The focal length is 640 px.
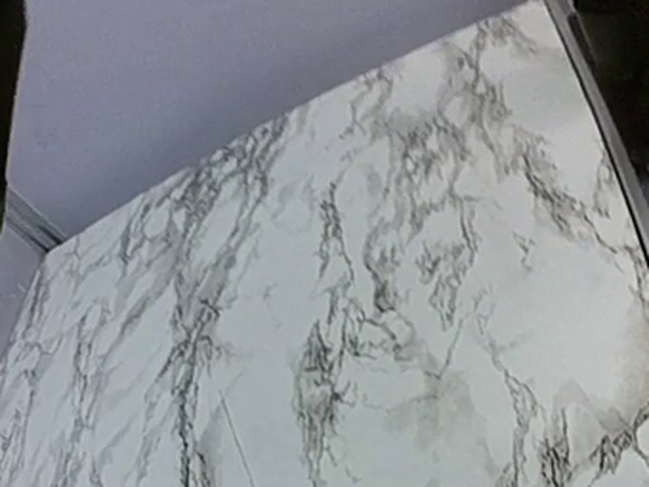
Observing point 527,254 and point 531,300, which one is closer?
point 531,300

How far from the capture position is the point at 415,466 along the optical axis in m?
0.314

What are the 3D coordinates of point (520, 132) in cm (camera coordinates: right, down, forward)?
(13.5, -8.0, 43.6)

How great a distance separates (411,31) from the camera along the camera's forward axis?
25.09 inches

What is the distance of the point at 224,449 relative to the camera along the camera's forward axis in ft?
1.316

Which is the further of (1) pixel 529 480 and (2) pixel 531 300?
(2) pixel 531 300

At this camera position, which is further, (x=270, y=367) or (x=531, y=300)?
(x=270, y=367)

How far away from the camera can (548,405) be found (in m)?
0.293

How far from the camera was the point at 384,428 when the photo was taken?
1.117ft

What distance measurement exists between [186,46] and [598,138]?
456 millimetres

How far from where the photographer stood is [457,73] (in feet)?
1.745

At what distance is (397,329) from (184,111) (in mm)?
460

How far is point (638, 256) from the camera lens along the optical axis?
0.316 meters

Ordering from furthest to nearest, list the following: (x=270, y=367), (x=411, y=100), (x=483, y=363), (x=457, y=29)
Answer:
1. (x=457, y=29)
2. (x=411, y=100)
3. (x=270, y=367)
4. (x=483, y=363)

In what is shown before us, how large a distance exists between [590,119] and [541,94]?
56mm

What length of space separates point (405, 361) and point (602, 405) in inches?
4.80

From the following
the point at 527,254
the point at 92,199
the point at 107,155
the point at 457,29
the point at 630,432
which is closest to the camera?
the point at 630,432

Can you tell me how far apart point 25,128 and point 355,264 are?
21.51 inches

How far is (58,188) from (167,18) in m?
0.313

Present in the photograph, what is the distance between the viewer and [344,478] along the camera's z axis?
334 mm

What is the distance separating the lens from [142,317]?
0.572 m

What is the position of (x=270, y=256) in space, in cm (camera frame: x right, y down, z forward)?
(-4.3, 1.0, 51.0)

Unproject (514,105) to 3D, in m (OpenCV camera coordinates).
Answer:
(0.139, -0.105, 0.459)
